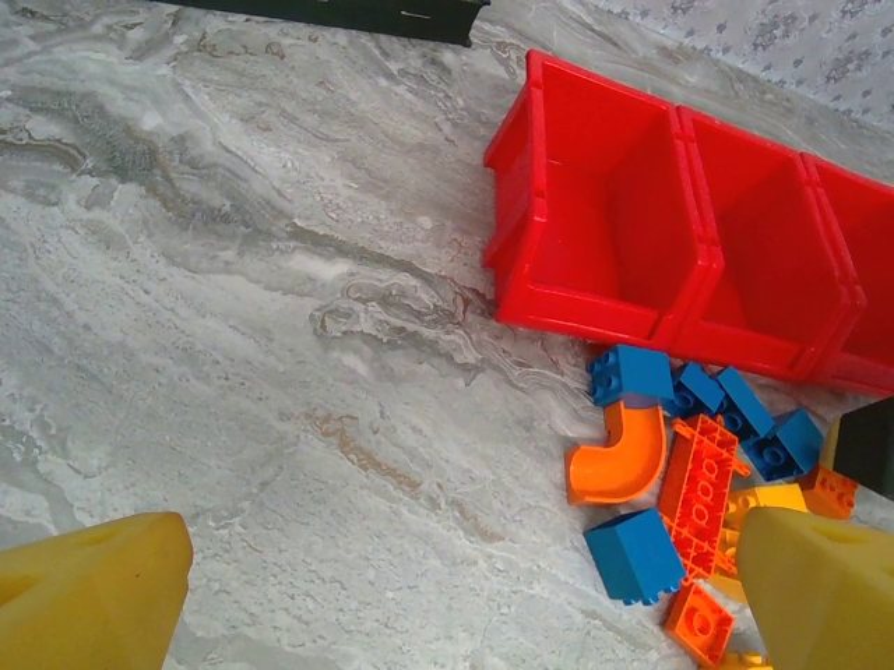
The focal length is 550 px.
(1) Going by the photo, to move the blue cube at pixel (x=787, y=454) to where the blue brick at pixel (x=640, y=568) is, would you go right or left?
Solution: left
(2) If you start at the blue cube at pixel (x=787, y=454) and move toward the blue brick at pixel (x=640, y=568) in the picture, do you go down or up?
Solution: down
